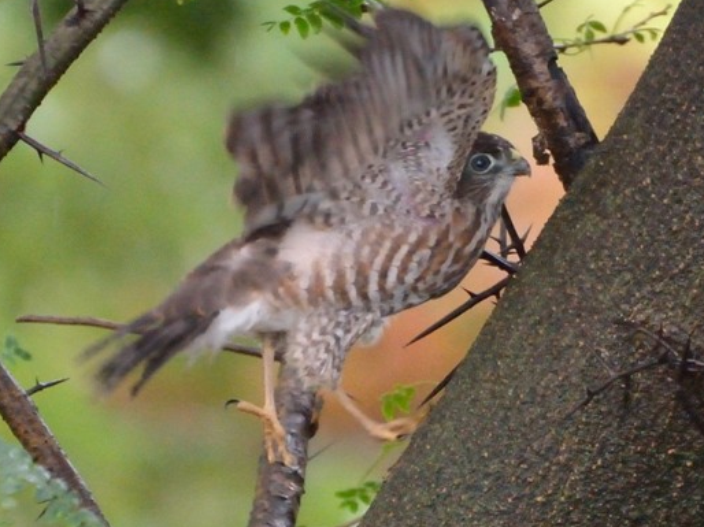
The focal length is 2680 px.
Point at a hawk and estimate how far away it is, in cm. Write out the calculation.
Location: (344, 211)
Opposite edges: (139, 388), (488, 47)
Apparent size = √((488 - 139)² + (388 - 47)²) = 488 px
Real size ≈ 33.6 cm
Distance = focal length × real size / apparent size = 2680 × 33.6 / 488 = 184.5 cm
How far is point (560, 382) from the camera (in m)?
1.351
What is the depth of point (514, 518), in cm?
134.6
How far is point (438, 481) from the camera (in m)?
1.377
